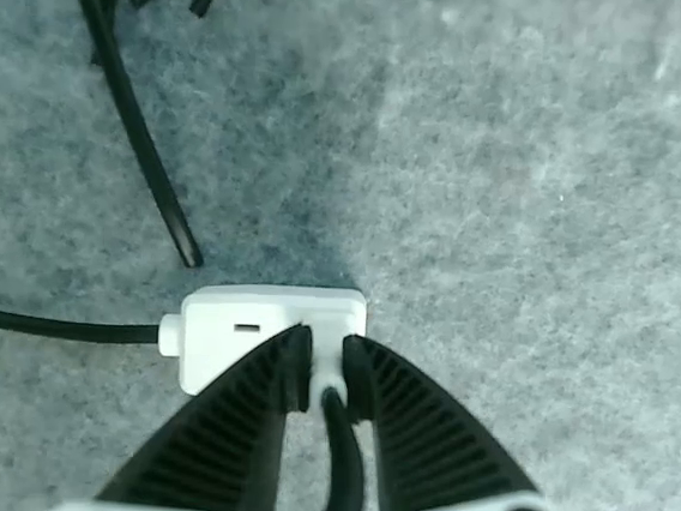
Say the depth of pixel [652, 44]. In inches, please.
It's 4.7 inches away.

How far from the camera would you say pixel [285, 28] is? In inches, please.
Approximately 4.9 inches.

Distance of pixel [321, 194] from the lens? In inches, please.
Its depth is about 5.3 inches.

In this image, which is closer: pixel [357, 262] or pixel [507, 481]?
Pretty sure it's pixel [507, 481].

how far behind pixel [541, 218], depth-wise, is pixel [35, 500]? In inches, please.
About 1.3 inches.

